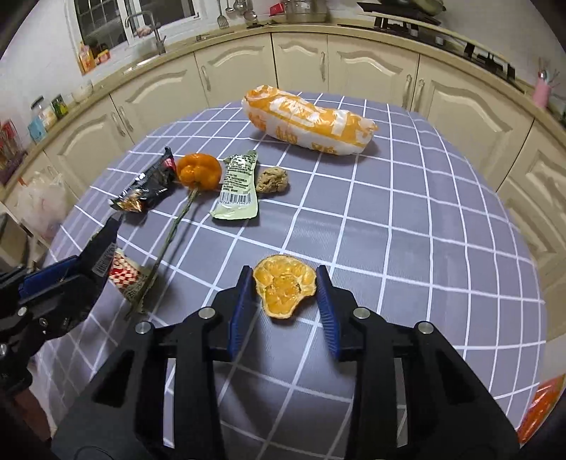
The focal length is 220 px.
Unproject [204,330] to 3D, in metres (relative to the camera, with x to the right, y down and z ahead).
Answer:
(-0.029, 0.041, 0.069)

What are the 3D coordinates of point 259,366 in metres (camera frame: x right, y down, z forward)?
(-0.013, 0.079, 0.098)

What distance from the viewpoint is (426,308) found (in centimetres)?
10.3

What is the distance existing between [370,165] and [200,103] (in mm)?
1040

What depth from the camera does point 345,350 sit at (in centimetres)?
6.4

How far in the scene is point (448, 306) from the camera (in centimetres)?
10.0

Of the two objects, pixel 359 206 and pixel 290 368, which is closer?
pixel 290 368

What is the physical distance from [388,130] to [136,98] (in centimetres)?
102.0

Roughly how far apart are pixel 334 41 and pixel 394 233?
2.916 feet

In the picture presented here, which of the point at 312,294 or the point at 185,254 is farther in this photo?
the point at 185,254

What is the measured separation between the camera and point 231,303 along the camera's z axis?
88mm

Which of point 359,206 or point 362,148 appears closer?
point 359,206

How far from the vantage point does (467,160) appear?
0.180 m

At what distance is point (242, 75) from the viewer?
0.952 m

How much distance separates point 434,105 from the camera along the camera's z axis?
505 mm

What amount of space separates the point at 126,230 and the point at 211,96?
101.7 centimetres

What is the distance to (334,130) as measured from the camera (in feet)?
0.544

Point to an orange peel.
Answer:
(285, 287)
